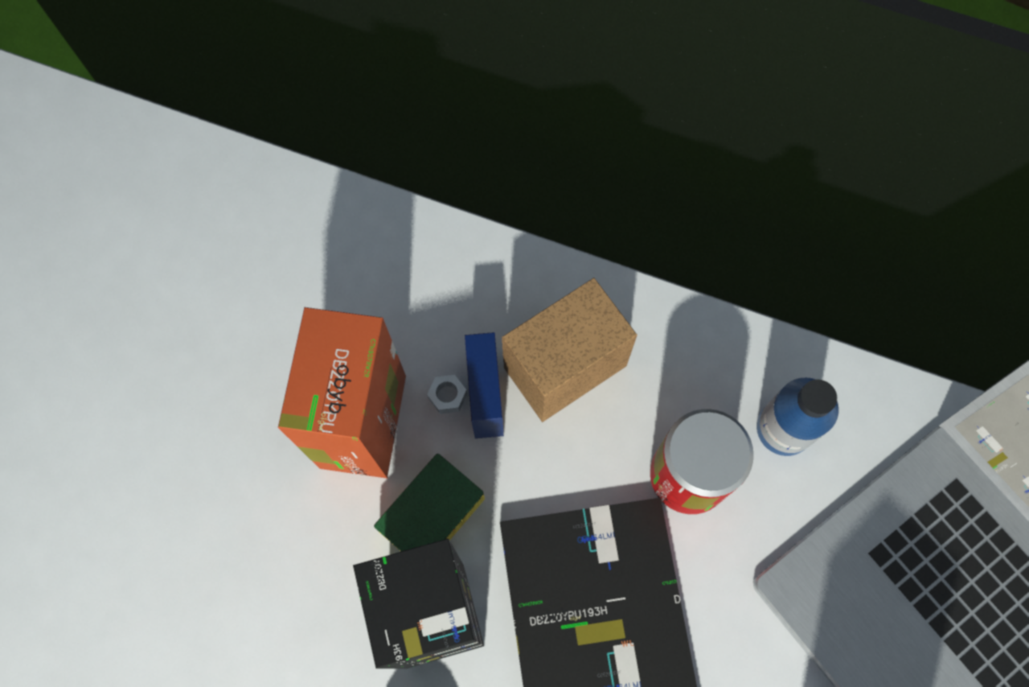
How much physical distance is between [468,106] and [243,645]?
0.817 m

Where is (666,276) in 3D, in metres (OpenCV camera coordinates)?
(0.256, -0.113, 1.708)

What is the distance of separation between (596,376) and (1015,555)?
406 mm

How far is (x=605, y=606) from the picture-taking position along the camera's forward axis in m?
0.890

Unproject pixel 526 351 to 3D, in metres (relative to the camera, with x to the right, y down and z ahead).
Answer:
(0.011, 0.007, 0.876)

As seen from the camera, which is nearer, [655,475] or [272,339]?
[655,475]

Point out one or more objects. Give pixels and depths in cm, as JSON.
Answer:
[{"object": "box", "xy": [484, 385], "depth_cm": 89.5}]

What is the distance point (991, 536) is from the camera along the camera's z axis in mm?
909

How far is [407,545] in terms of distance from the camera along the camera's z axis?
35.01 inches

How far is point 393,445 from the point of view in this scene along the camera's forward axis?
951mm

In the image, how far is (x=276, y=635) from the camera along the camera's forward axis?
0.900m

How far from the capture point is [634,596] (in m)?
0.893

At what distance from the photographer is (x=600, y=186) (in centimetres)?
149.7

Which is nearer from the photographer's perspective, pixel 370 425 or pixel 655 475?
pixel 370 425

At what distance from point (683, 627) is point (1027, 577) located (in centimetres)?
31.1

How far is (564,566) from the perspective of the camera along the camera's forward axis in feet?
2.956

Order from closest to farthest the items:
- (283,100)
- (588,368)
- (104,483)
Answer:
(588,368)
(104,483)
(283,100)

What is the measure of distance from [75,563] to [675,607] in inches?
21.39
